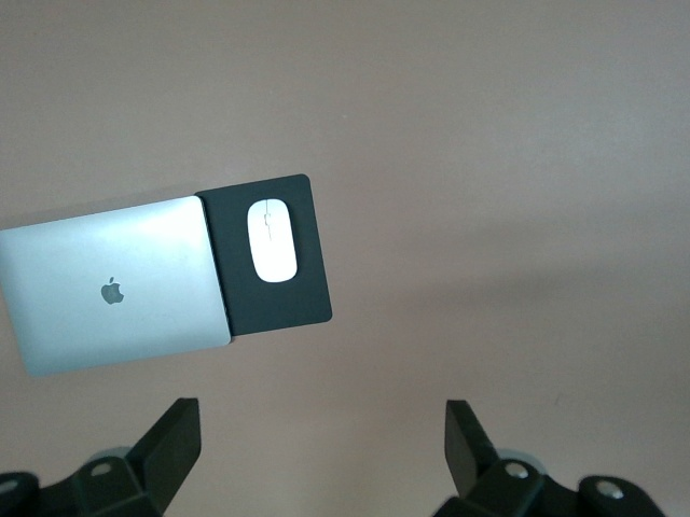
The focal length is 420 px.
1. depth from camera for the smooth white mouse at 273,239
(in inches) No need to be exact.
22
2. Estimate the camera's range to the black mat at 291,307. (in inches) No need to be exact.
23
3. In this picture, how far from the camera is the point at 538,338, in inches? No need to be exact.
23
